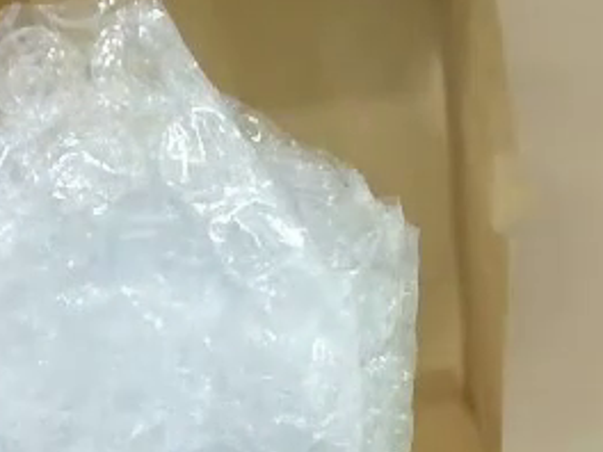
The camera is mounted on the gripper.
Estimate the true distance between the point at (288, 110) and the point at (437, 304). 4.5 inches
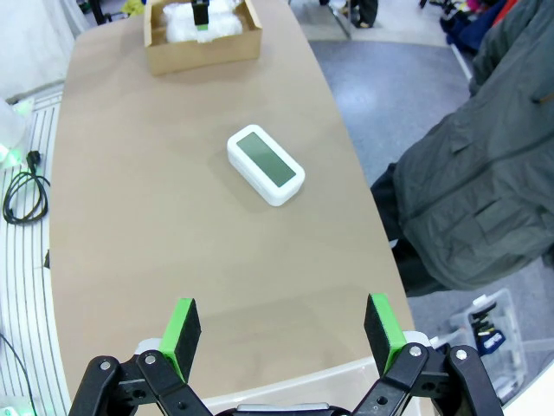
Estimate the true distance between the point at (37, 177) and the bare clock located at (266, 165). 22.6 inches
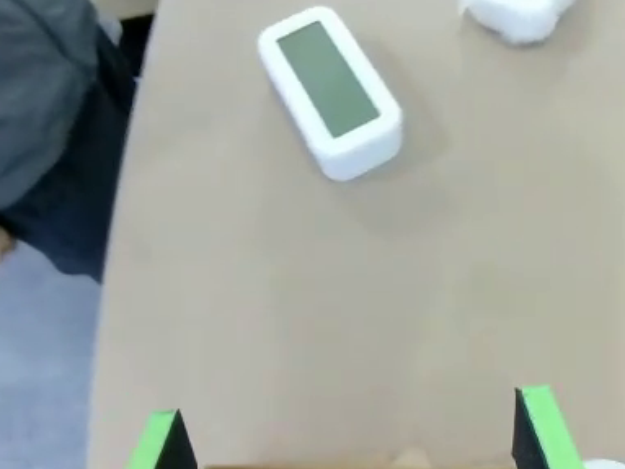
Estimate the true distance between the point at (209, 139) and the point at (462, 412). 11.8 inches
